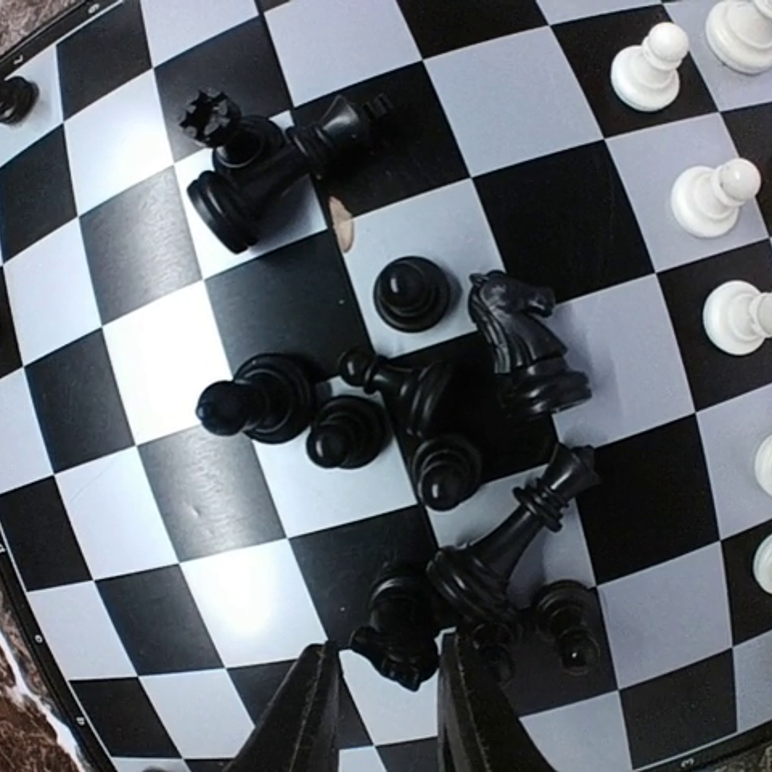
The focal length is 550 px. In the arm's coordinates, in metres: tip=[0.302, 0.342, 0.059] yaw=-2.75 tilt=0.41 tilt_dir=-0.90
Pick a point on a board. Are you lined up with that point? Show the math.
Board: pixel (174, 558)
Spot straight below the gripper: (389, 666)
Error right in the image ≈ -0.058 m
Error up in the image ≈ 0.008 m
Image right, in the arm's axes = (cos(yaw), sin(yaw)) = (cos(-2.75), sin(-2.75)) = (-0.924, -0.382)
Image up, in the arm's axes = (-sin(yaw), cos(yaw)) = (0.382, -0.924)
Move = error right * image right + error up * image up = -0.058 * (-0.924, -0.382) + 0.008 * (0.382, -0.924) = (0.057, 0.015) m
Target = tip + move = (0.302, 0.342) + (0.057, 0.015) = (0.359, 0.357) m
Distance to move = sqrt(0.057^2 + 0.015^2) = 0.059 m
Lined up (within 0.02 m)? 0.059 >= 0.02, so no
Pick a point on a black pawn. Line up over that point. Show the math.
Black pawn: pixel (267, 402)
Spot straight below the gripper: (389, 666)
Error right in the image ≈ -0.024 m
Error up in the image ≈ 0.049 m
Image right, in the arm's axes = (cos(yaw), sin(yaw)) = (cos(-2.75), sin(-2.75)) = (-0.924, -0.382)
Image up, in the arm's axes = (-sin(yaw), cos(yaw)) = (0.382, -0.924)
Move = error right * image right + error up * image up = -0.024 * (-0.924, -0.382) + 0.049 * (0.382, -0.924) = (0.041, -0.036) m
Target = tip + move = (0.302, 0.342) + (0.041, -0.036) = (0.343, 0.306) m
Distance to move = sqrt(0.041^2 + (-0.036)^2) = 0.055 m
Already lined up (within 0.02 m)? 0.055 >= 0.02, so no
